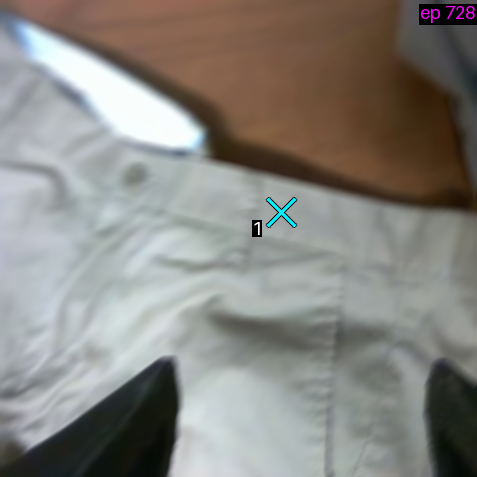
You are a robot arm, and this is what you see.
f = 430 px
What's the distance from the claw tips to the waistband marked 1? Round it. roughly 0.19 metres
